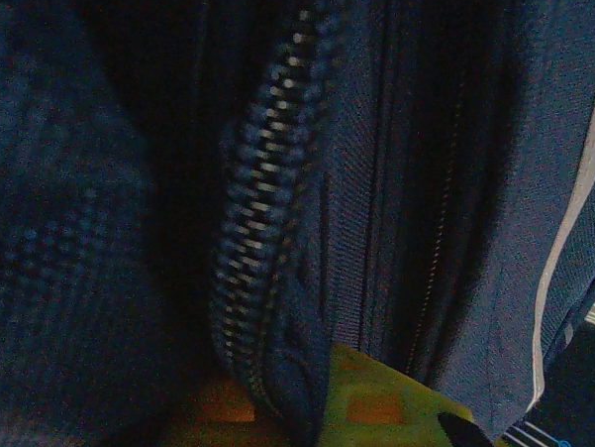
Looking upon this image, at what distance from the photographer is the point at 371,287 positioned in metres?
0.100

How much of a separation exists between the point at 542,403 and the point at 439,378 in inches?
30.35

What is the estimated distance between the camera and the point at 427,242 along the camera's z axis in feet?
0.332

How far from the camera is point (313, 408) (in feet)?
0.198

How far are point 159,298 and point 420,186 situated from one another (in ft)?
0.212

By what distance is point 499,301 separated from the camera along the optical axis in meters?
0.123

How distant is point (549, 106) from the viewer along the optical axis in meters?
0.094

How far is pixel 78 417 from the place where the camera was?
0.058m

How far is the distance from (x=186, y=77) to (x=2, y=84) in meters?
0.022

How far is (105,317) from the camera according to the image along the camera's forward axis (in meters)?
0.057

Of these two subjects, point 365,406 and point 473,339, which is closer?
point 365,406

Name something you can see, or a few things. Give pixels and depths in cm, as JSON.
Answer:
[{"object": "zip", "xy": [263, 187], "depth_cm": 5.5}]

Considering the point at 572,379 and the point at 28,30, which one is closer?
the point at 28,30

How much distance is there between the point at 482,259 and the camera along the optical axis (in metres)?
0.101

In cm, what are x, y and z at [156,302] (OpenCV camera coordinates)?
(-2.3, 1.3, 6.2)

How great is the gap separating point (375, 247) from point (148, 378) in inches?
2.28

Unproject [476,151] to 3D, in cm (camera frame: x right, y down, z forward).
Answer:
(4.2, -1.7, 9.0)
